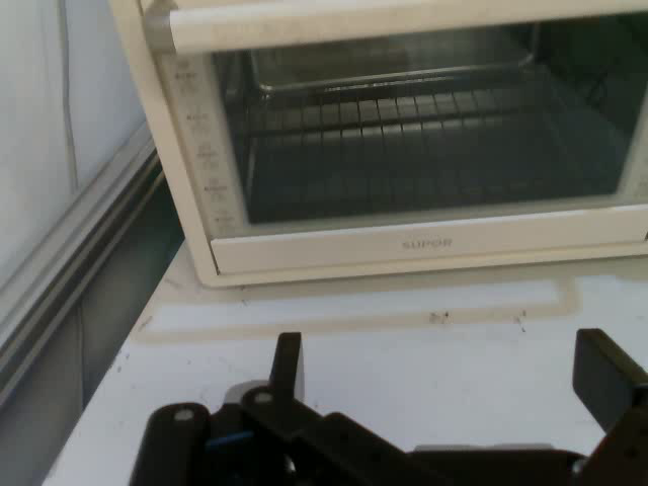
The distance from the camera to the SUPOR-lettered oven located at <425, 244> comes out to 561 mm.
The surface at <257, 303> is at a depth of 576 mm.
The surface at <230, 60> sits 467 mm from the camera.
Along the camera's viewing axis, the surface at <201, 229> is 540 mm out.
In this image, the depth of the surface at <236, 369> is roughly 515 mm.
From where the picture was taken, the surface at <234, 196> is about 531 mm away.
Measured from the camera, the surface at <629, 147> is 506 mm away.
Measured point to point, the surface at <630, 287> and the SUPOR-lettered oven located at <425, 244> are 178 mm apart.
